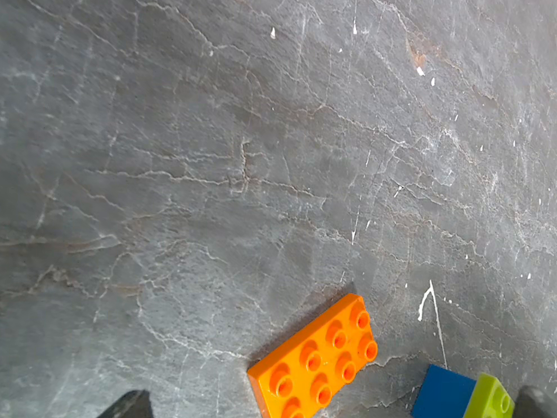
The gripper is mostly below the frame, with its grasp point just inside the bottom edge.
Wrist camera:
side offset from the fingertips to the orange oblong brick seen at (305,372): left: 11 millimetres
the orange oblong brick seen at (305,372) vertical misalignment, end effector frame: down: 48 millimetres
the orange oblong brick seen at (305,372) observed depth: 164 millimetres
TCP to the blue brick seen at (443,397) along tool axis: 87 millimetres
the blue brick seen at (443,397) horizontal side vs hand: right
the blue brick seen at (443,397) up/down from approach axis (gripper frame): down: 109 millimetres
